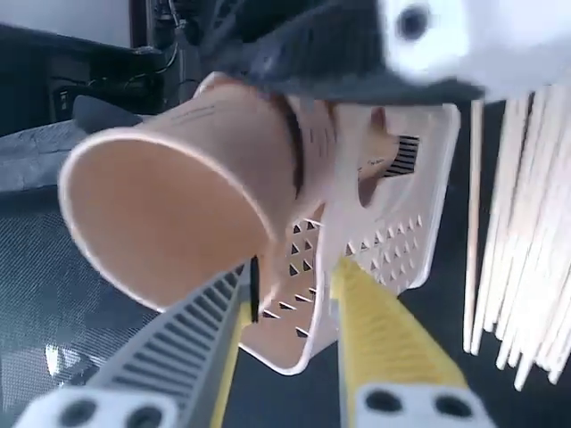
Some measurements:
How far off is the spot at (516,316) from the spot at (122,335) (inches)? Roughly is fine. My estimate is 22 in.
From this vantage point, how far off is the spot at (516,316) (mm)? Roughly 265 mm.
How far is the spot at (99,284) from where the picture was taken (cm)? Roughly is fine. That's 59 cm.
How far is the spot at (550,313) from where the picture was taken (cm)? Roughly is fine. 25 cm or so.
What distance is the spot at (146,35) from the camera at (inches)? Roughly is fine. Roughly 55 in.
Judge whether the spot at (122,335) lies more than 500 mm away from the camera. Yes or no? Yes
